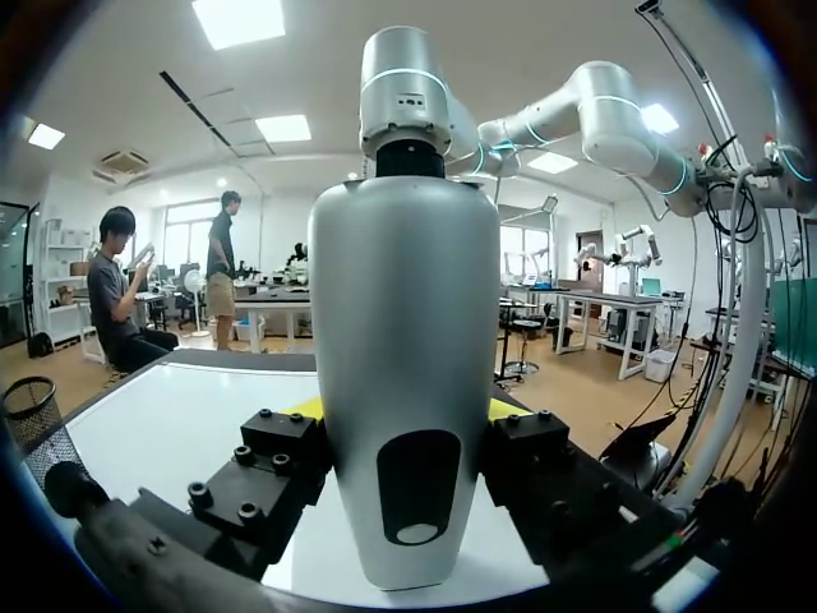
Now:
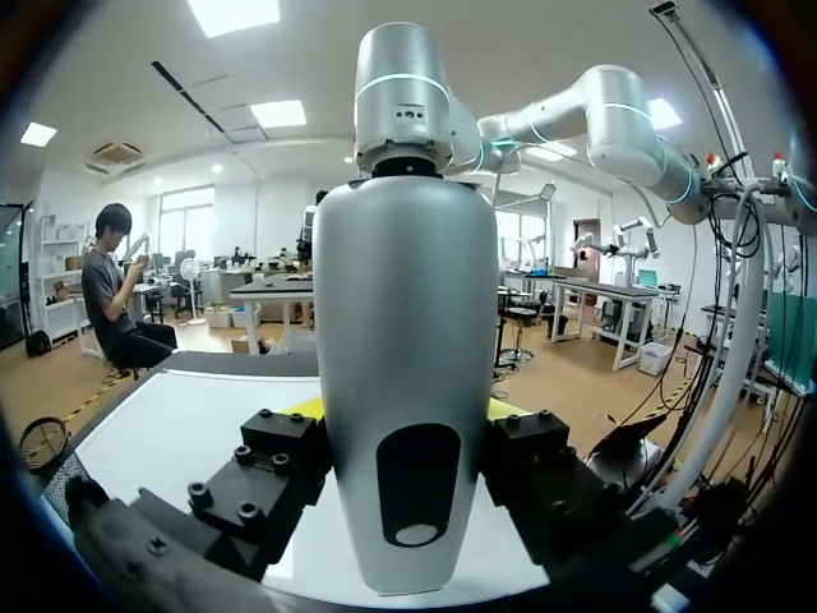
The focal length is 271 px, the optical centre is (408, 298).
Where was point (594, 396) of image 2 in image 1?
[600, 405]
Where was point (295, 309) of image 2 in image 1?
[299, 323]
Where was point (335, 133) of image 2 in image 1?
[339, 148]
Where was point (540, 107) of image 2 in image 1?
[535, 108]
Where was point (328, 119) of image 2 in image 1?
[332, 134]
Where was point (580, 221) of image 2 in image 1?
[582, 234]
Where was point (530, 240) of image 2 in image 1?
[533, 254]
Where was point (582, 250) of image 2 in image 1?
[585, 261]
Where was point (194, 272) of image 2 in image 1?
[198, 284]
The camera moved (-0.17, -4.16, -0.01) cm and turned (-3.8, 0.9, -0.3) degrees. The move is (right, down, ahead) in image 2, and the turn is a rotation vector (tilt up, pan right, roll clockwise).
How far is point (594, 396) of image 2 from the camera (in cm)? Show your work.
In image 1: (600, 405)
Lens distortion: too large to triangulate
Estimated depth ≈ 162.6 cm
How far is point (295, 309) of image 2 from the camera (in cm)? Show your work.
In image 1: (299, 323)
Lens distortion: small
Without the rotation = (299, 323) rotated by (3.8, -0.9, 0.3) degrees = (294, 304)
Parallax in y = 304 − 309 = -5 px, too small to triangulate
Estimated depth ≈ 369.4 cm
